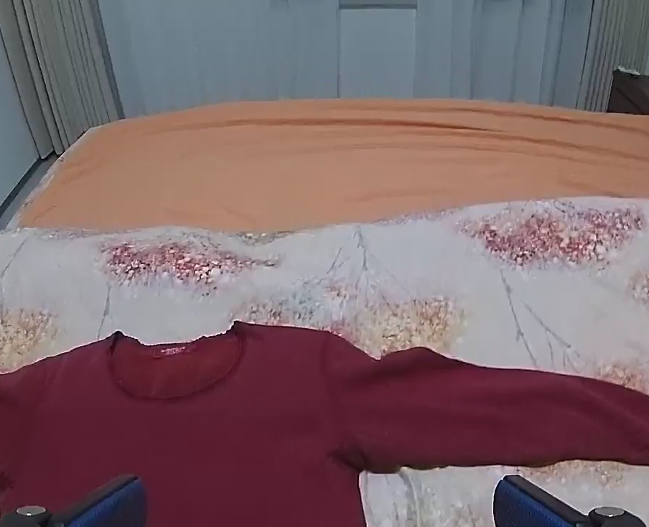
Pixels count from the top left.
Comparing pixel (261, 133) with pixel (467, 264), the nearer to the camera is pixel (467, 264).
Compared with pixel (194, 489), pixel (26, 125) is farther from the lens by 1.96 m.
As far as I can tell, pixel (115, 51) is 2.37 m from the camera.
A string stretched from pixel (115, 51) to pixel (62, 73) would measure 0.29 m.
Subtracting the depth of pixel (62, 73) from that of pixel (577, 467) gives -1.86 m.
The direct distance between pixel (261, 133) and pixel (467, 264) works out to 0.77 m.
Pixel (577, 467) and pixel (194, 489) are 0.39 m apart.
